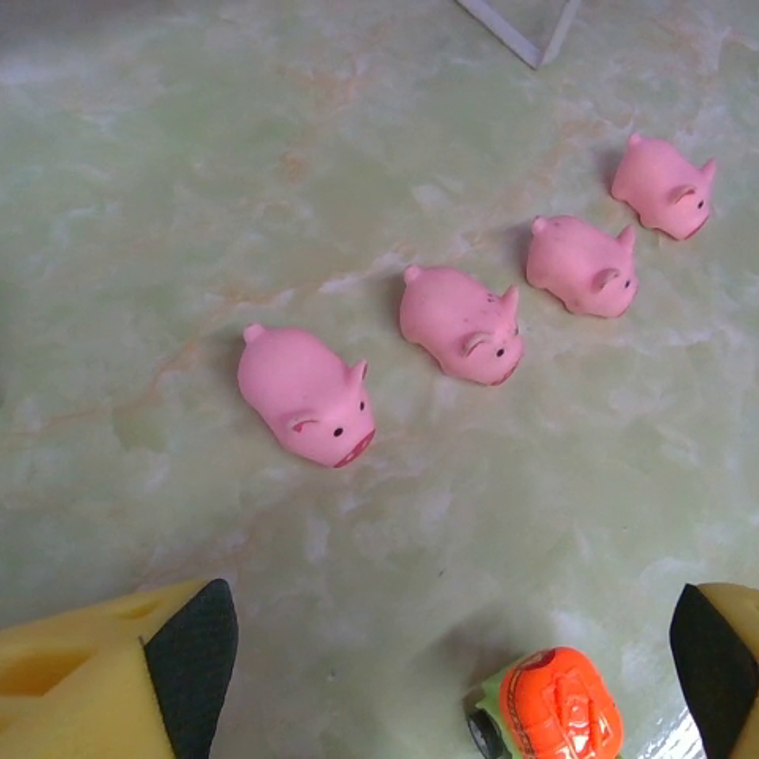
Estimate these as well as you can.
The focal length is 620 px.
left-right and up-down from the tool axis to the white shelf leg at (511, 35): right: 2.5 cm and up: 7.2 cm
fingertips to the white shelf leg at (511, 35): 29.7 cm
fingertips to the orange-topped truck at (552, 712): 8.0 cm
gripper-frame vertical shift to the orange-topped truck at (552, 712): down: 7.2 cm
